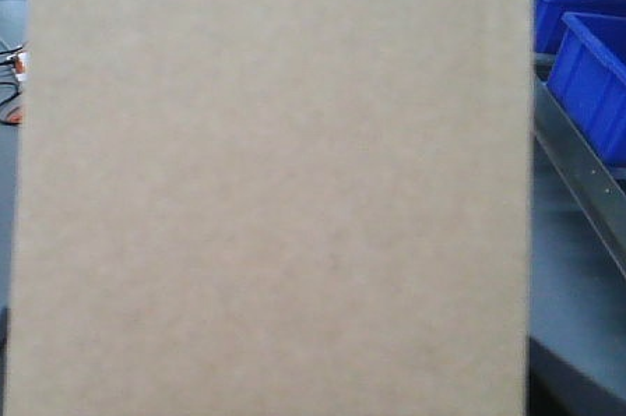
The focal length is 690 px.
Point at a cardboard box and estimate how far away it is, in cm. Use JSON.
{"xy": [271, 187], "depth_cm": 6.7}
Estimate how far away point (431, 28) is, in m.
0.072
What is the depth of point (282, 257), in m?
0.068
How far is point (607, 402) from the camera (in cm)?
7.6
